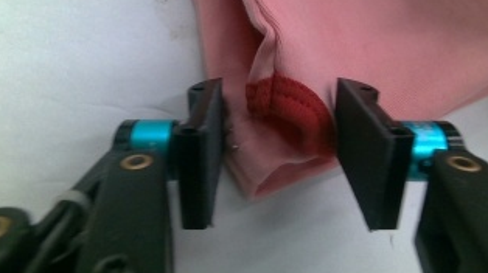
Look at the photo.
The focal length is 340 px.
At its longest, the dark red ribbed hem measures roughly 3 cm.
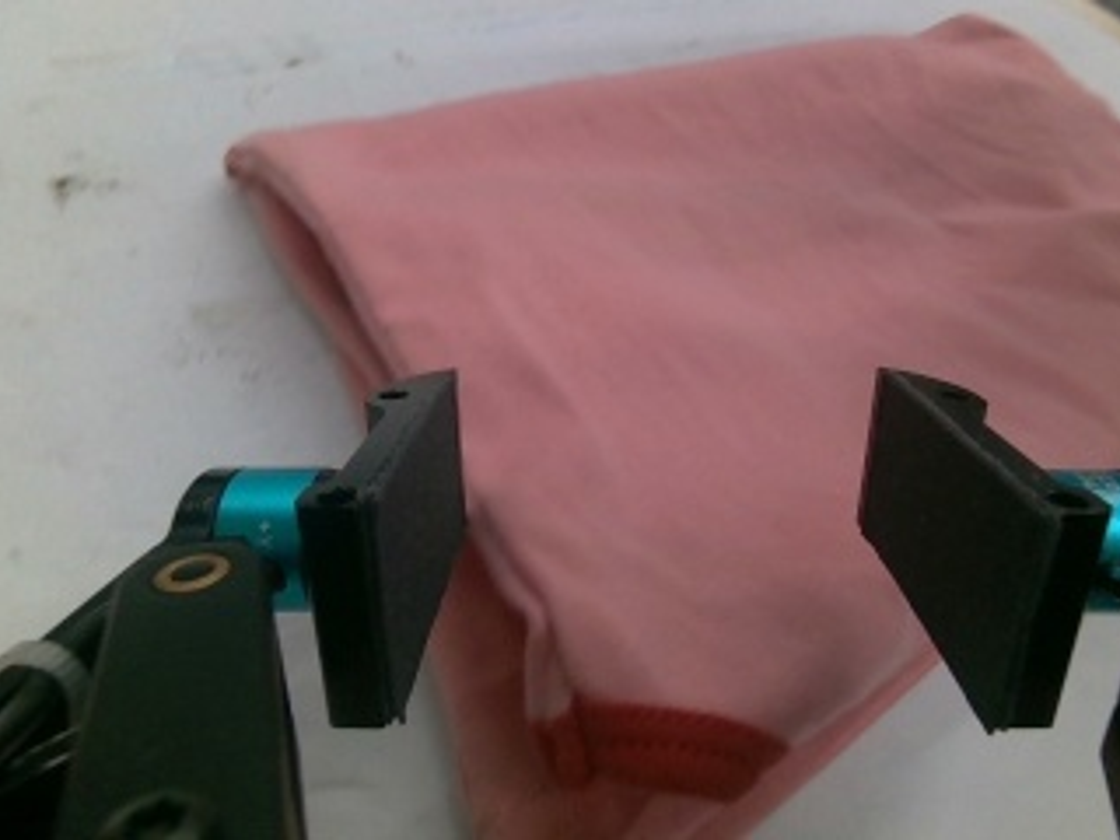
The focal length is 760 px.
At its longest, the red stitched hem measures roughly 3 cm.
